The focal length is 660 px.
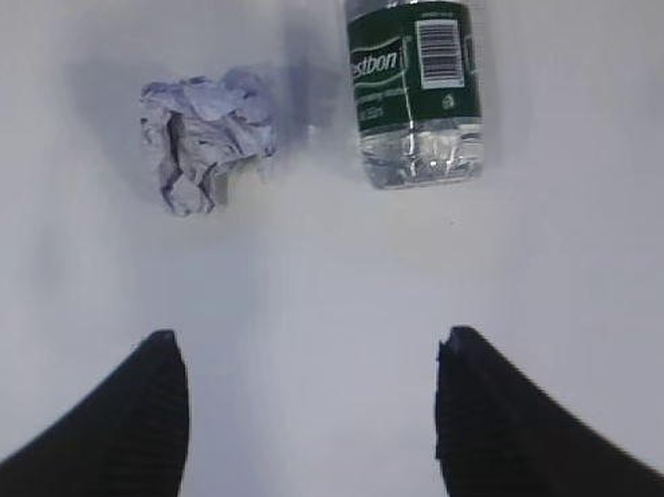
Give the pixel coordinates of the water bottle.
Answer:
[411, 48]

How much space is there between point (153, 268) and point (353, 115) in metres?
0.14

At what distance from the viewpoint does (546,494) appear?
73 millimetres

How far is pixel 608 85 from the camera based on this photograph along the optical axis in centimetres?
35.6

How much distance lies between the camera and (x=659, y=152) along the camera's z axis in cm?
35.8

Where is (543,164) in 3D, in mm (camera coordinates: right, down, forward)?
(114, -46, 357)

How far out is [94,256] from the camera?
0.35 meters

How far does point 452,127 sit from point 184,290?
0.17 metres

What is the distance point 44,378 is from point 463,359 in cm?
31.2

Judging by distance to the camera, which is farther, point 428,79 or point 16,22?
point 16,22

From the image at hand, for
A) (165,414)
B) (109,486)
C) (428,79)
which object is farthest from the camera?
(428,79)

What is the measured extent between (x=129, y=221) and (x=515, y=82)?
8.73 inches

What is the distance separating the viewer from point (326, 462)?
363 millimetres

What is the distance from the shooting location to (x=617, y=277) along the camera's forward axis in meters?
0.36

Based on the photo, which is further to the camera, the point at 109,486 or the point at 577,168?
the point at 577,168

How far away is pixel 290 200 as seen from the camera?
35.5 centimetres

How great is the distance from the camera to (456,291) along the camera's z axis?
1.180 ft

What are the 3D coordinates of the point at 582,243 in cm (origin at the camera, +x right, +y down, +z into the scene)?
(13.5, -0.3, 36.0)

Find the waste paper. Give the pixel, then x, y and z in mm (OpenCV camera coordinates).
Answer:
(205,142), at (-58, -49, 300)
